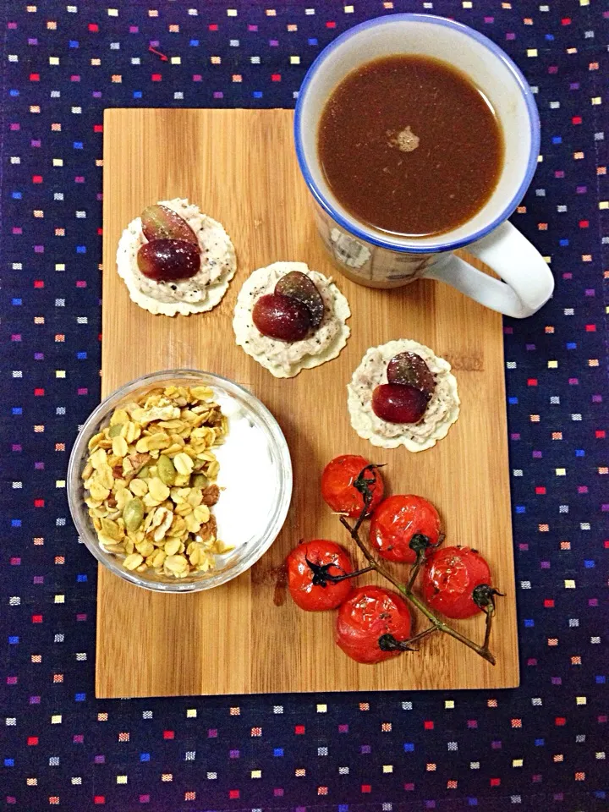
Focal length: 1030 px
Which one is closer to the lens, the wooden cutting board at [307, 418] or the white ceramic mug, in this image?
white ceramic mug
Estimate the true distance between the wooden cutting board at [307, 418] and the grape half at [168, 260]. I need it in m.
0.096
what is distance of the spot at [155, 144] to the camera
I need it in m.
0.479
